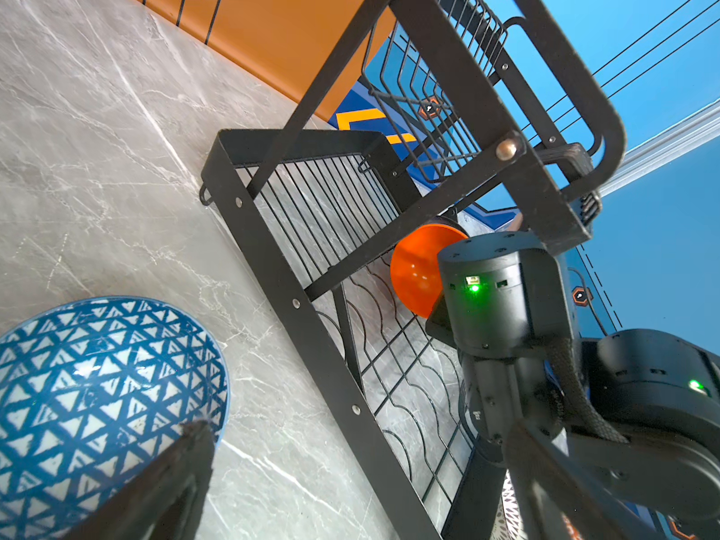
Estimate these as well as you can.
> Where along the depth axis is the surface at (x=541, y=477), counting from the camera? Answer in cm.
8.0
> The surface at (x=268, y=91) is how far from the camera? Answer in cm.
43.7
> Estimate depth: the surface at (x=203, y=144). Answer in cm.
32.9
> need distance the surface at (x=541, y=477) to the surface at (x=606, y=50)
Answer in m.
0.649
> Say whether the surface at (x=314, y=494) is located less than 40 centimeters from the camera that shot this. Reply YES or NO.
YES
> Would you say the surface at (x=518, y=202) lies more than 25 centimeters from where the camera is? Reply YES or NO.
NO
